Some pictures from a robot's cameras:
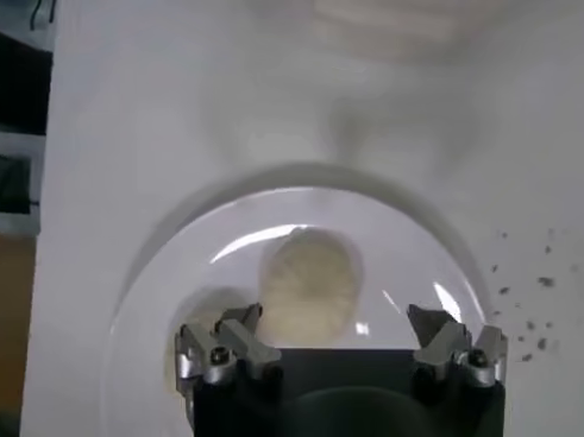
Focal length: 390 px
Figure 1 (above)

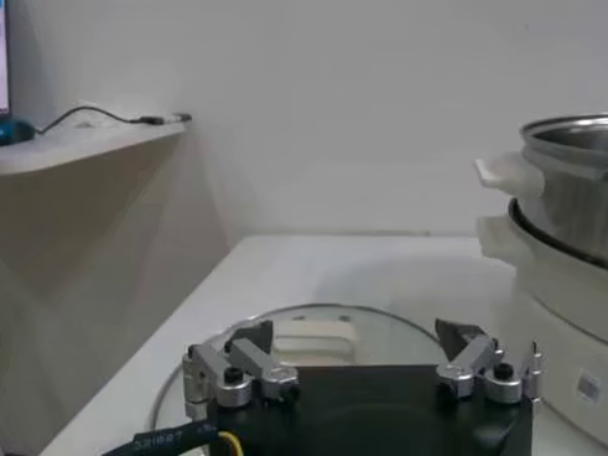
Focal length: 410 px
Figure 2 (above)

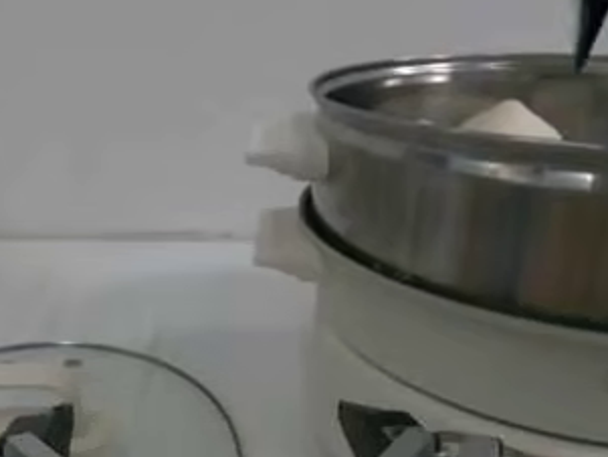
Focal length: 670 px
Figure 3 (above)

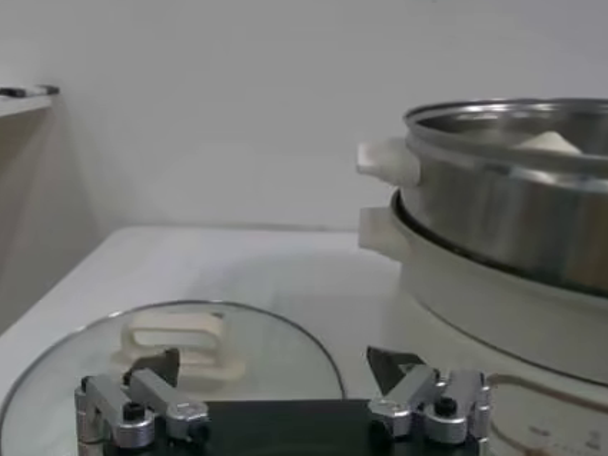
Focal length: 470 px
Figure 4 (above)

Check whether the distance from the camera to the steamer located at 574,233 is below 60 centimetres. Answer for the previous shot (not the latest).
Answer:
Yes.
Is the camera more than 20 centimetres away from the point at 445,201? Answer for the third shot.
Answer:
Yes.
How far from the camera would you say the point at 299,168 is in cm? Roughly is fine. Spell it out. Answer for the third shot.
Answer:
Thirty-seven centimetres.
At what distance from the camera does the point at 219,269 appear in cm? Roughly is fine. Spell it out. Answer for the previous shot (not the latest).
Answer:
Sixty-eight centimetres.
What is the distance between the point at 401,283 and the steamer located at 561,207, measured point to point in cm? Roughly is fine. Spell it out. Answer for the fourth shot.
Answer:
Seventeen centimetres.
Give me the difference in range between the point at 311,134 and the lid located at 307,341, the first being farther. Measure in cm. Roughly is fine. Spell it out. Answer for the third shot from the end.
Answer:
Thirty-four centimetres.
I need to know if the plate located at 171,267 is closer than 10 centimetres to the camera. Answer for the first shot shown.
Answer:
No.
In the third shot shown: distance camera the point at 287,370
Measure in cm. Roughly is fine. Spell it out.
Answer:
Fifty-one centimetres.
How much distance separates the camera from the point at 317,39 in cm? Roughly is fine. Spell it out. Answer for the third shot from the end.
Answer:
Sixty-four centimetres.
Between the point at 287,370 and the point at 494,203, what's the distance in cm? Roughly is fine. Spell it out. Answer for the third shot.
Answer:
Twenty-seven centimetres.
